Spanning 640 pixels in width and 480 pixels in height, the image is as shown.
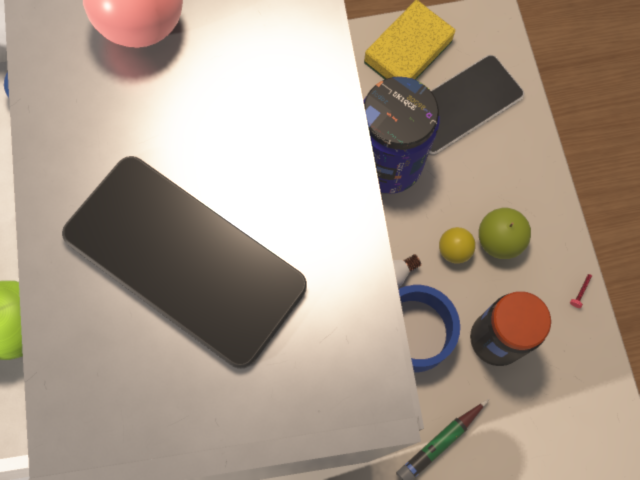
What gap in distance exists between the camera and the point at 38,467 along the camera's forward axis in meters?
0.50

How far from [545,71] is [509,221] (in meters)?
1.08

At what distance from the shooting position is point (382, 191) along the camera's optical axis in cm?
99.5

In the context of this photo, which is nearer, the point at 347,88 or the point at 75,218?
the point at 75,218

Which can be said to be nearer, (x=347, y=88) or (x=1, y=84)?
(x=347, y=88)

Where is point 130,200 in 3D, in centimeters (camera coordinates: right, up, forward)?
(-12.5, 2.6, 54.1)

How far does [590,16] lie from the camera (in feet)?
6.42

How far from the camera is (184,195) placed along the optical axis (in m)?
0.54

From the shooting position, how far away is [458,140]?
3.369 ft

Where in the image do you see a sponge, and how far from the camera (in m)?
[409,43], 1.034 m

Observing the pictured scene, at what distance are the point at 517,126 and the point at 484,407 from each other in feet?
1.16

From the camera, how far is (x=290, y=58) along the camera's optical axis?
1.914 feet

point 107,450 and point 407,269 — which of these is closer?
point 107,450

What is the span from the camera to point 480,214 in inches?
39.42

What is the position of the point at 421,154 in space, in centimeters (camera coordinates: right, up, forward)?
(11.2, 9.4, 90.3)

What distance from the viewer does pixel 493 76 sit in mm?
1047

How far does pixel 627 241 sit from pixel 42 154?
1509 mm

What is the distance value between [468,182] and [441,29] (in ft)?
0.66
